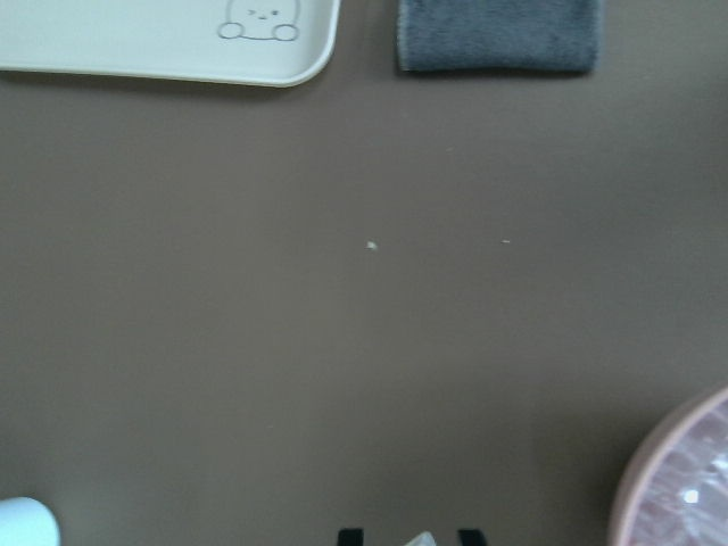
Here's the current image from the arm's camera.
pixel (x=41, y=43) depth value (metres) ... 0.41
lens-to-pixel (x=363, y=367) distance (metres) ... 0.33
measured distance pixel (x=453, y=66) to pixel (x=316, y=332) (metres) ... 0.19
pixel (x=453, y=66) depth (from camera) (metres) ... 0.33
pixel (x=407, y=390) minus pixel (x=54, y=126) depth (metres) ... -0.07
